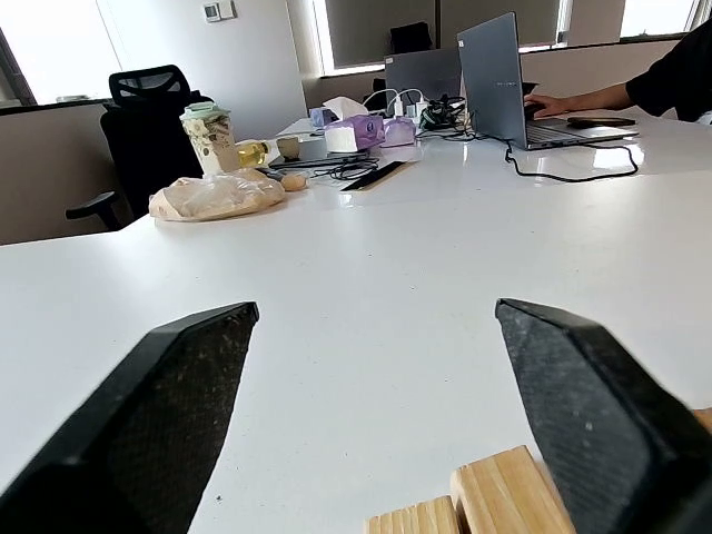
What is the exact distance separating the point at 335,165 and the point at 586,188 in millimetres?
509

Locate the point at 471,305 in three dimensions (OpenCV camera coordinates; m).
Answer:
(0.087, 0.014, 0.278)

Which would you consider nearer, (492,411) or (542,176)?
(492,411)

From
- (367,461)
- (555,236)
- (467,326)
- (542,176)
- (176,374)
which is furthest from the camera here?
(542,176)

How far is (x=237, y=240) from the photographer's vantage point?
461mm

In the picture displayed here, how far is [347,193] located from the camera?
0.611 metres

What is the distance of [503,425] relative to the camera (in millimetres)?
183

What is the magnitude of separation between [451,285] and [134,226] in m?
0.541

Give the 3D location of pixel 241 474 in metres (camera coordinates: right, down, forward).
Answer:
(-0.064, 0.096, 0.175)

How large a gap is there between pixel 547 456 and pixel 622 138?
0.927 m

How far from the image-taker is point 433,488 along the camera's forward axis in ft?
0.524

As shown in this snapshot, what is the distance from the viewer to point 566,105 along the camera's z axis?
0.961 metres

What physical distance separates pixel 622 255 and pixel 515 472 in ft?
0.919

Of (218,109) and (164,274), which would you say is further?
(218,109)

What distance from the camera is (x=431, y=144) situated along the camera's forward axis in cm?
91.8

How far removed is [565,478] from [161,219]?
632 millimetres

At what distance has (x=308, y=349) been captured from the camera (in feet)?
0.826

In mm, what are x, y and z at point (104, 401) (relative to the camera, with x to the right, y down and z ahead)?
(-42, 18, 54)

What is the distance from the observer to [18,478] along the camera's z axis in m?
0.042

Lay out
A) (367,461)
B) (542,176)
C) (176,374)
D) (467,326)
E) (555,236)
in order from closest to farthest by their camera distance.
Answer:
(176,374)
(367,461)
(467,326)
(555,236)
(542,176)

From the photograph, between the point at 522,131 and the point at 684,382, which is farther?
the point at 522,131

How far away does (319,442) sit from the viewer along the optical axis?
186 mm

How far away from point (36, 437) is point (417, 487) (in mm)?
234
